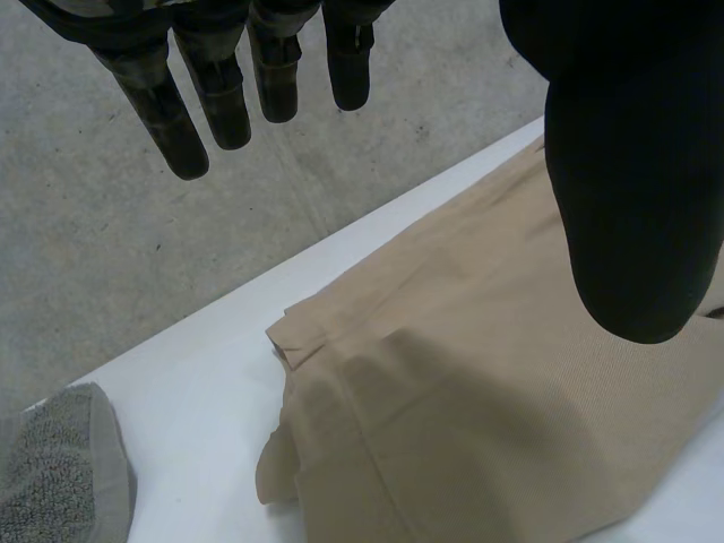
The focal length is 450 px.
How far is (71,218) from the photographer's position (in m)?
0.54

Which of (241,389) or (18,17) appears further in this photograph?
(18,17)

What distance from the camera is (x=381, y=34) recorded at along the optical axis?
25.19 inches

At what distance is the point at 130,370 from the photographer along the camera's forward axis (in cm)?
48.7

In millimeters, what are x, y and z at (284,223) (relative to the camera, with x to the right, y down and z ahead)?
(-113, -74, 638)

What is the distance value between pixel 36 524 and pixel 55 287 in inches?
15.15

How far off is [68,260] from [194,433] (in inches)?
14.37

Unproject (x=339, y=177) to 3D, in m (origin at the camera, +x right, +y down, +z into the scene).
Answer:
(-0.034, -0.145, 0.656)

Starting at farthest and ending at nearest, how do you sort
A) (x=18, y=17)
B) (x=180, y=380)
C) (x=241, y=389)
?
(x=18, y=17) → (x=180, y=380) → (x=241, y=389)

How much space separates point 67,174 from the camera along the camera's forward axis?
52.6 cm

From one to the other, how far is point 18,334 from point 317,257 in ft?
1.24

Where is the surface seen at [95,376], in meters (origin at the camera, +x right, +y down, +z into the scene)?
(-0.331, 0.125, 0.545)

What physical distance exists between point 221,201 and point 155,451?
372 millimetres

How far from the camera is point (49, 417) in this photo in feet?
1.08

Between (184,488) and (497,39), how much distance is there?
75.4cm

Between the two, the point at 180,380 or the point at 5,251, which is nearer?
the point at 180,380

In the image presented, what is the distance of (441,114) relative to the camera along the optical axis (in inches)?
27.58

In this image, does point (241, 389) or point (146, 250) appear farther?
point (146, 250)

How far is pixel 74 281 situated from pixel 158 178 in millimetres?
166

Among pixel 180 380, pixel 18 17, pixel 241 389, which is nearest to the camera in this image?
pixel 241 389

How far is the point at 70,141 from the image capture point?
52.1 cm

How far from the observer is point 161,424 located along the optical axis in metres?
0.34

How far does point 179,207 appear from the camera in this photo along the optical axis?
0.58 meters
